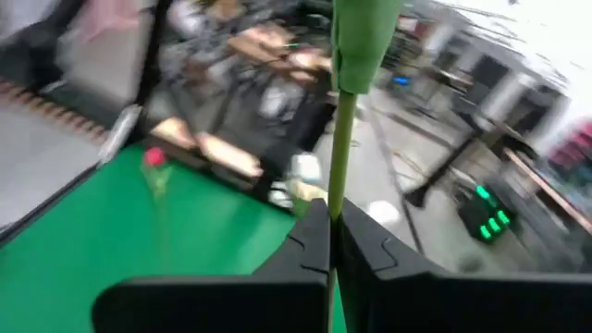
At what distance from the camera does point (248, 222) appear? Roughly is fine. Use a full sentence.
The estimated depth of point (248, 222) from the camera is 760 mm.
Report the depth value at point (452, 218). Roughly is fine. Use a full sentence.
Looking through the camera, point (452, 218) is about 3381 mm away.
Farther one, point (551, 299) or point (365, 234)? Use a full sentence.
Between point (551, 299) and point (365, 234), the greater distance from the camera belongs to point (365, 234).
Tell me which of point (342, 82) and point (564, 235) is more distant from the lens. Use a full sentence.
Comparing point (342, 82) with point (564, 235), the object at greater depth is point (564, 235).
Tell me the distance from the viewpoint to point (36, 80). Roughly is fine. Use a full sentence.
The distance between the lens and point (36, 80) is 715 mm.
